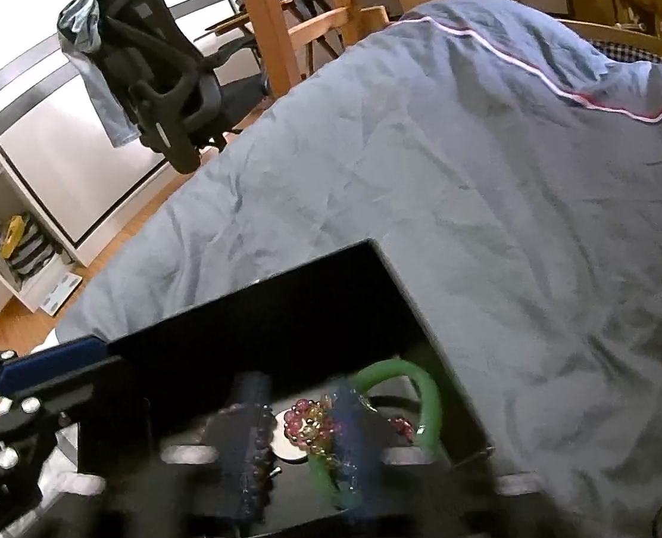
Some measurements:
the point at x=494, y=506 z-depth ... 0.060 m
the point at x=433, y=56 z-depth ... 0.335 m
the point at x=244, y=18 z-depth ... 1.483 m
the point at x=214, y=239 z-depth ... 0.268 m
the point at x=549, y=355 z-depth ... 0.175 m
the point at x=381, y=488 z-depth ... 0.070 m
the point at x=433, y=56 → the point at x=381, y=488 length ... 0.394 m
